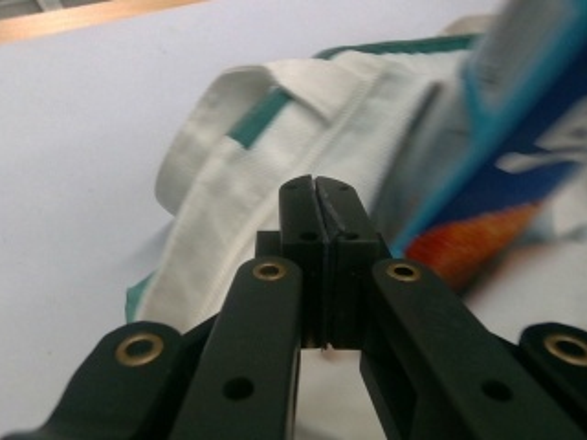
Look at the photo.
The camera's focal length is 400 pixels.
Query: Is the pouch at x=558, y=101 less than 4 centimeters out from the lens? Return a boolean.
Result: False
Query: Let me check the distance from the pouch at x=558, y=101 to the spot at pixel x=10, y=360.
Result: About 22.7 centimeters
Query: Distance from camera to the spot at pixel x=33, y=191: does it exceed 10 centimeters? Return a boolean.
Result: True
Query: Which is nearer to us in this shot, the spot at pixel x=411, y=422 or the spot at pixel x=136, y=187?
Result: The spot at pixel x=411, y=422
Query: For the log: distance between the spot at pixel x=33, y=191 and the spot at pixel x=411, y=422?
Result: About 23.6 centimeters
